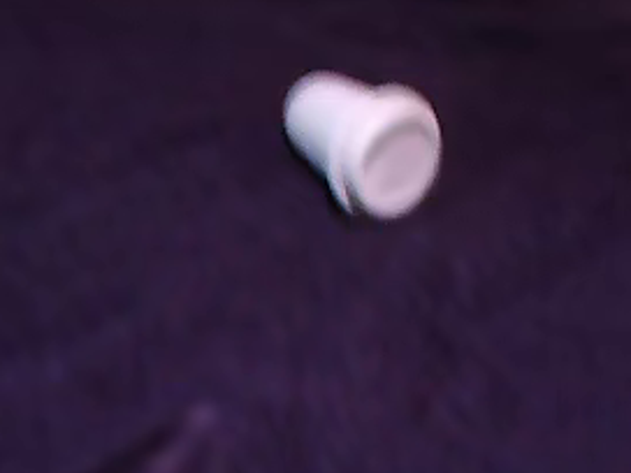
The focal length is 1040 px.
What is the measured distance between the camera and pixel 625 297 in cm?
28.1

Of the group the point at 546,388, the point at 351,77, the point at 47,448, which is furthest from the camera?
the point at 351,77

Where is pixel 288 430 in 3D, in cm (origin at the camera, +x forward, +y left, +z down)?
(23.7, 0.6, 4.3)

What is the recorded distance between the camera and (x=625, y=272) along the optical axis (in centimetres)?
28.9

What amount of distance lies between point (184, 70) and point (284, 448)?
15.4cm

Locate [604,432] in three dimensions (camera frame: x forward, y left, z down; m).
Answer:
(0.244, -0.068, 0.046)

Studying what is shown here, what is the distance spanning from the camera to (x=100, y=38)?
35.2cm

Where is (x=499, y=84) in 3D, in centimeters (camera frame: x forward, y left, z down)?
(35.3, -6.3, -5.2)

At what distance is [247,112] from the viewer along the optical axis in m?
0.33

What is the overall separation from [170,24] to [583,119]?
0.14 meters

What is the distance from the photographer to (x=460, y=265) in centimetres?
28.4

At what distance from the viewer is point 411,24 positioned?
1.234 feet

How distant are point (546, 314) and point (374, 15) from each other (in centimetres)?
15.3

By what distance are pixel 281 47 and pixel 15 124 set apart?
9.4 cm

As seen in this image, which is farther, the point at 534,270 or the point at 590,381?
the point at 534,270

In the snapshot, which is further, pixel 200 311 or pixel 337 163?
pixel 337 163

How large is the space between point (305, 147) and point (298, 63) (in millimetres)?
57

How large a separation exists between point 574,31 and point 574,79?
0.072 ft

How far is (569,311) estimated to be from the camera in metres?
0.28

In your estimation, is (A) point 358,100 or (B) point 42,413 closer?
(B) point 42,413

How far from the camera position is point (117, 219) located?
0.940ft

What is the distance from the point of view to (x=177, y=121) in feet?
1.06

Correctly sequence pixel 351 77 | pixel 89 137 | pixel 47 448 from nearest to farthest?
pixel 47 448
pixel 89 137
pixel 351 77
